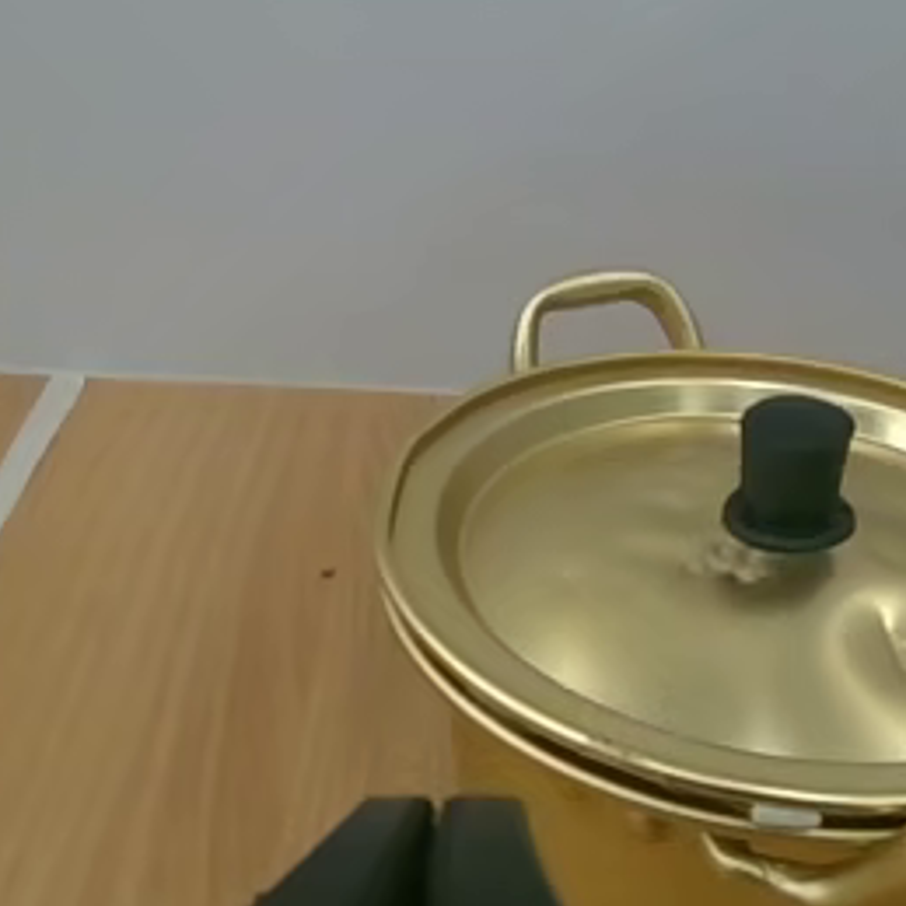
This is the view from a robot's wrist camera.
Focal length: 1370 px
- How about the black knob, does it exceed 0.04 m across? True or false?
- False
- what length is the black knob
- The estimate for the length of the black knob is 0.032 m.
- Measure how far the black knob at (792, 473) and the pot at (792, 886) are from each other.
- The distance of the black knob from the pot is about 0.083 m.
